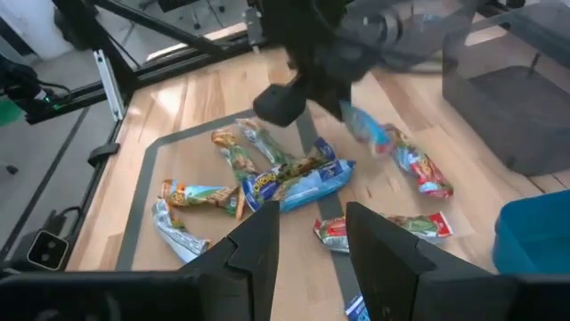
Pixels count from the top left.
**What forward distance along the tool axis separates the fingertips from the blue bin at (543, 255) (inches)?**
4.4

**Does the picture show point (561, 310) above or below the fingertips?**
below

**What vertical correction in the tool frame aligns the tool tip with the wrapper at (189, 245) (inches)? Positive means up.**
-5.9

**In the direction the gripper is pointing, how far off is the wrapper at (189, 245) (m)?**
0.183

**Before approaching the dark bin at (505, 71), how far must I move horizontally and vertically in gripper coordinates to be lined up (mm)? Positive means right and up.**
+299, +34

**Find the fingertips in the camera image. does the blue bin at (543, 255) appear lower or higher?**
lower

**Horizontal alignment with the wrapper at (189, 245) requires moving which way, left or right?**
left

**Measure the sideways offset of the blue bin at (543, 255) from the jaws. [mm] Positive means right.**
+216

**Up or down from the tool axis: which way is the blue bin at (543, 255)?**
down

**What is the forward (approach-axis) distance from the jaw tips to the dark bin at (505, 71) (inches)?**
13.0

